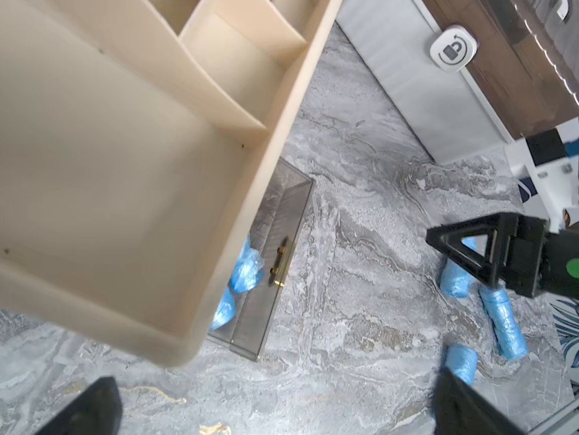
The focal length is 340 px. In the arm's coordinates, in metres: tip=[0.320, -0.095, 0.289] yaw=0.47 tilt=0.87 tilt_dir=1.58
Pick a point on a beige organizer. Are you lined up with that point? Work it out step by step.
Beige organizer: pixel (55, 76)
Spot straight below the gripper: (144, 334)
Error right in the image: about -0.074 m
Error up in the image: about 0.105 m
Image right, in the arm's axes = (cos(yaw), sin(yaw)) = (cos(0.47), sin(0.47)) = (0.892, 0.453)
Image up, in the arm's axes = (-sin(yaw), cos(yaw)) = (-0.453, 0.892)
Move = error right * image right + error up * image up = -0.074 * (0.892, 0.453) + 0.105 * (-0.453, 0.892) = (-0.114, 0.060) m
Goal = tip + move = (0.320, -0.095) + (-0.114, 0.060) = (0.206, -0.035) m
Length of the move = sqrt((-0.114)^2 + 0.060^2) = 0.129 m
Lined up (within 0.02 m)? 0.129 >= 0.02, so no
